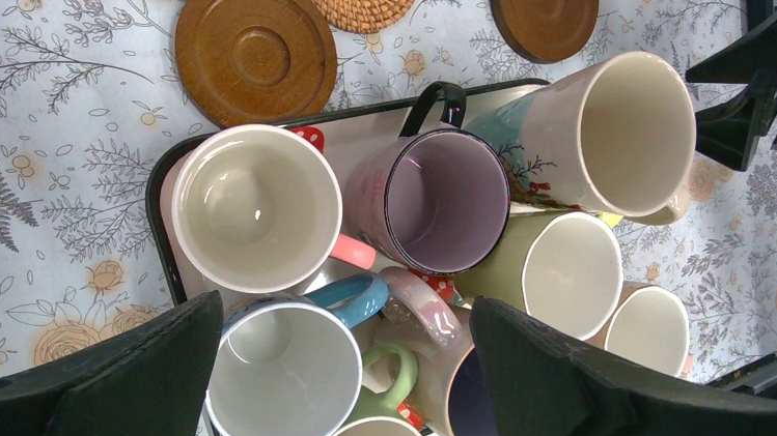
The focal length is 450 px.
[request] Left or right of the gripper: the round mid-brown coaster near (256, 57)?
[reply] Left
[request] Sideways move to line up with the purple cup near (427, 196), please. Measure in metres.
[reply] Right by 0.060 meters
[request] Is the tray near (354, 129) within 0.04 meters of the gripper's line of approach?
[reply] No
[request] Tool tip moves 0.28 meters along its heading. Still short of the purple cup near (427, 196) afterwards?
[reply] No
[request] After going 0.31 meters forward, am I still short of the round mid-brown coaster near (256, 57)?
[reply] No
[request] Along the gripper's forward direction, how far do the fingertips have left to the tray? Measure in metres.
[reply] 0.203 meters
